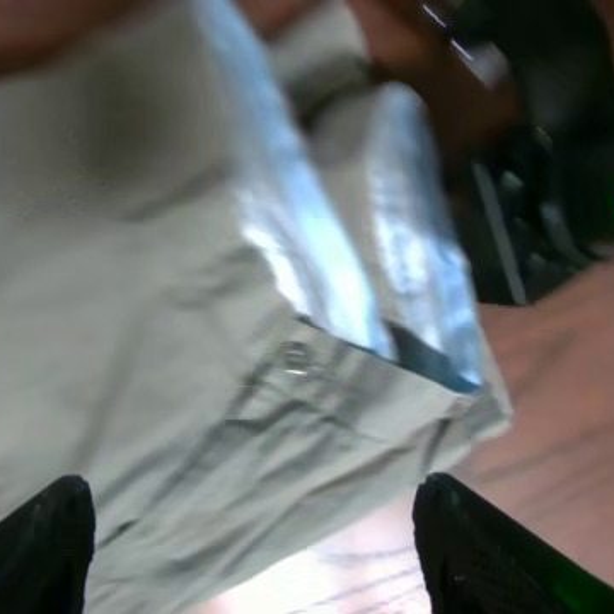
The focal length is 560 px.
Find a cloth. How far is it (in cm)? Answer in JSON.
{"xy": [87, 343], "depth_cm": 25.1}
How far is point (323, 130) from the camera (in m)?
0.277
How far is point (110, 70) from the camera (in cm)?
29.4
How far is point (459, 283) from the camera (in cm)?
27.3
